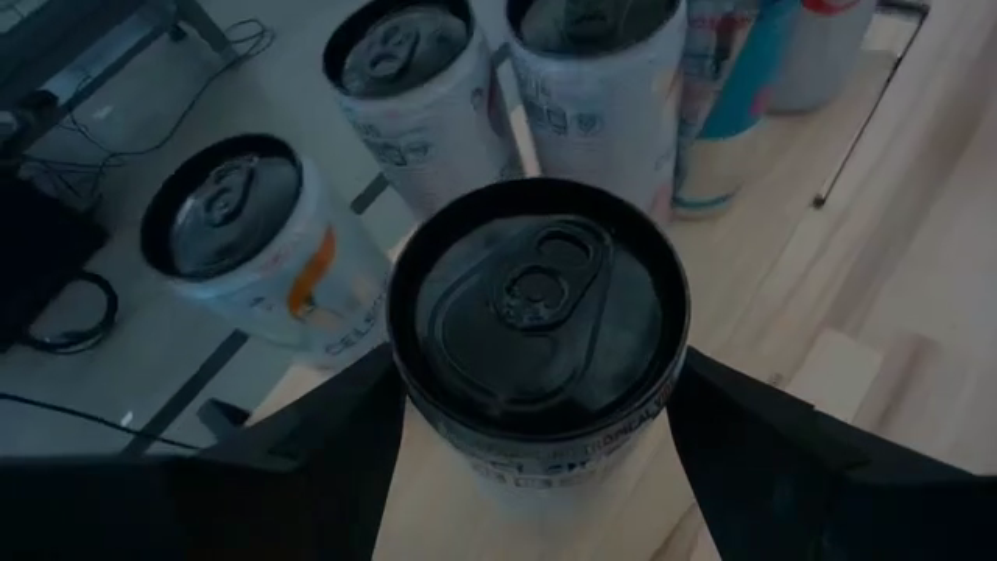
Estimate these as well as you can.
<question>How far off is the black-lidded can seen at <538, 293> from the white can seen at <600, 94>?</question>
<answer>Approx. 91 mm.</answer>
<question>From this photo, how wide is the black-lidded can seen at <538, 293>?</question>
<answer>Approx. 53 mm.</answer>
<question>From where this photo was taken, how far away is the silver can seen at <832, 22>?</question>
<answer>Approx. 244 mm.</answer>
